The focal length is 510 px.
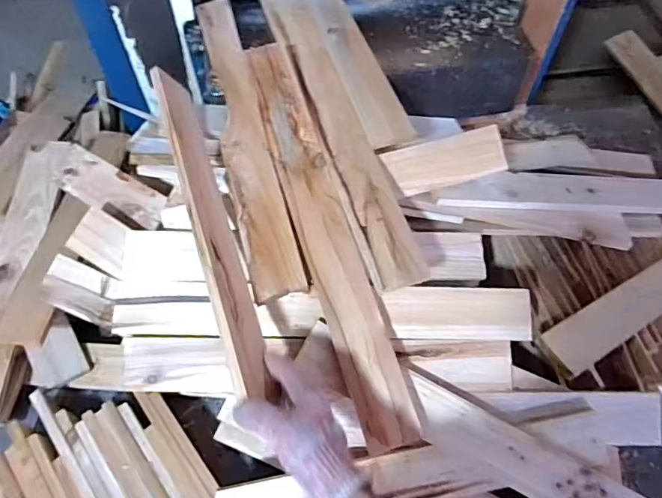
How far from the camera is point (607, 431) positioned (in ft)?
2.124

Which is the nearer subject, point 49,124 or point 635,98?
point 49,124

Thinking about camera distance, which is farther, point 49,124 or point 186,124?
point 49,124

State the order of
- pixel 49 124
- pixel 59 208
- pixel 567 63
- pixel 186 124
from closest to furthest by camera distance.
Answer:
pixel 186 124, pixel 59 208, pixel 49 124, pixel 567 63

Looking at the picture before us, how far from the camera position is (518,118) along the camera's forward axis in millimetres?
1078

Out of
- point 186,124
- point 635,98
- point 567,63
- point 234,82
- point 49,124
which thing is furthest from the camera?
point 567,63

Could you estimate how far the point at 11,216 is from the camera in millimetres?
824

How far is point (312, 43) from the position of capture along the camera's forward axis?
0.807 m

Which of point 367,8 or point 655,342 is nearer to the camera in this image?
point 655,342

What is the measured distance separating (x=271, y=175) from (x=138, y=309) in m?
0.249

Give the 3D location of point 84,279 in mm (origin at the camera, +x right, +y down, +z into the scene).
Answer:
(-348, 43, 713)

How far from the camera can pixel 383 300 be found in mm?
669

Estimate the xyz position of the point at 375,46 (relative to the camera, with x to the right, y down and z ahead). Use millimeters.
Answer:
(73, -331, 826)

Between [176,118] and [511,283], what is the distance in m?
0.561

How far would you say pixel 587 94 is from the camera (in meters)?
1.796

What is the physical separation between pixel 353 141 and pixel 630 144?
2.400 feet

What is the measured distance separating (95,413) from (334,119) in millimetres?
533

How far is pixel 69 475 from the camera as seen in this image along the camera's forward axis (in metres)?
0.664

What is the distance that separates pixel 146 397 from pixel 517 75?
785mm

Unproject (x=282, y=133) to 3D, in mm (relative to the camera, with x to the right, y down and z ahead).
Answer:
(-67, -161, 707)

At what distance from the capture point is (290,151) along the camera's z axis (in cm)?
70.0

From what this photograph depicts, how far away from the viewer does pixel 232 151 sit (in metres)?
0.708

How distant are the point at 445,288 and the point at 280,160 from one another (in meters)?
0.283
